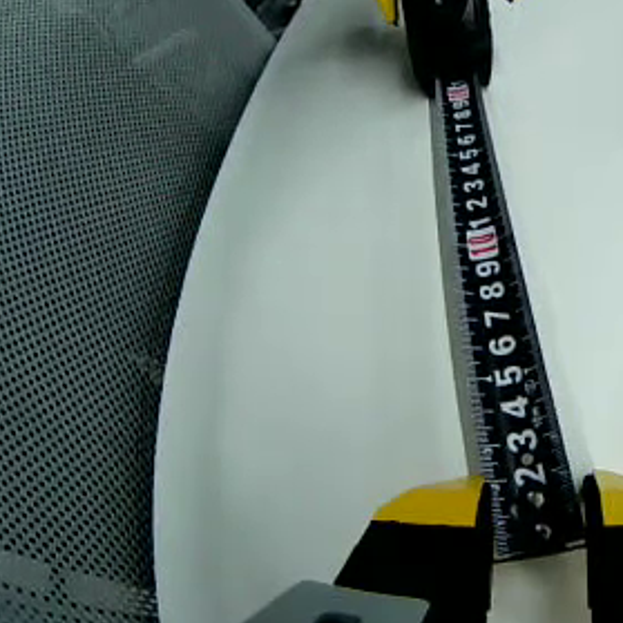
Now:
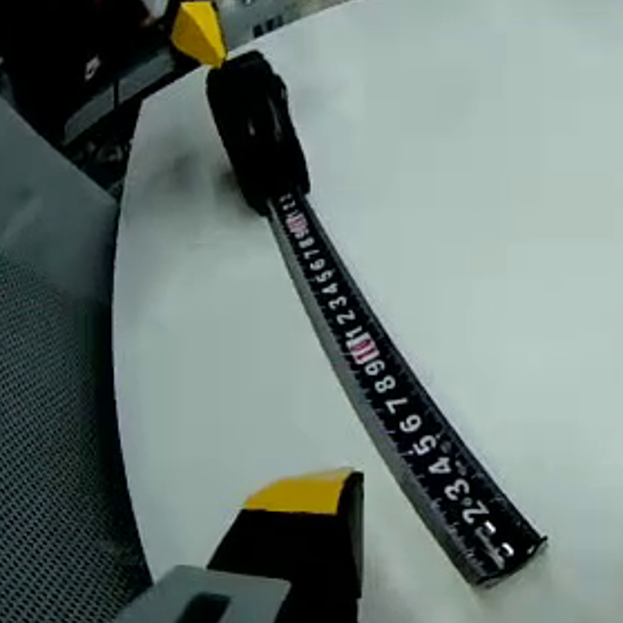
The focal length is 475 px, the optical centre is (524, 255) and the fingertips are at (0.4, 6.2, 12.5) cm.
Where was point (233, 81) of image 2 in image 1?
out of view
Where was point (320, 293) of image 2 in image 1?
[457, 171]
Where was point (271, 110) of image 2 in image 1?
out of view
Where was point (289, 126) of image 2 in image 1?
[483, 11]
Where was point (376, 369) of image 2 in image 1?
[488, 271]
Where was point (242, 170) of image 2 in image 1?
[415, 38]
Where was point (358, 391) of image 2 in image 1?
[458, 291]
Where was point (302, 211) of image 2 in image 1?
[469, 84]
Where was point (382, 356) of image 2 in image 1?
[501, 257]
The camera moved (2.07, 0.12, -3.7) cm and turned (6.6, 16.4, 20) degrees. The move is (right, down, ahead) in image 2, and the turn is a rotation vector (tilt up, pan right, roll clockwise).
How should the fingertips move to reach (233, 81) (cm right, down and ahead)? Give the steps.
In image 1: out of view, so can't triangulate
Depth ≈ 22.2 cm
Right of the camera ≈ -16.8 cm
Down from the camera ≈ -10.0 cm
Offset = (right, down, depth) - fingertips = (-16.8, -10.0, 22.2) - (0.4, 6.2, 12.5) = (-17.2, -16.2, 9.7) cm
If I closed now, would that point be between the fingertips? no
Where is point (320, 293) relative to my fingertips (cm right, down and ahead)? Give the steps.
In image 1: (457, 171)
Lens distortion: too large to triangulate
Depth ≈ 19.8 cm
Right of the camera ≈ -9.2 cm
Down from the camera ≈ 1.7 cm
Offset = (right, down, depth) - fingertips = (-9.2, 1.7, 19.8) - (0.4, 6.2, 12.5) = (-9.6, -4.5, 7.3) cm
If I closed now, would that point be between the fingertips? no
